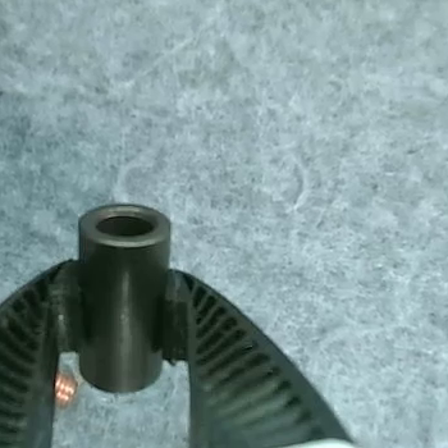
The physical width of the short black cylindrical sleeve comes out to 1.6 centimetres.
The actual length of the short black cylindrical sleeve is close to 3.8 centimetres.
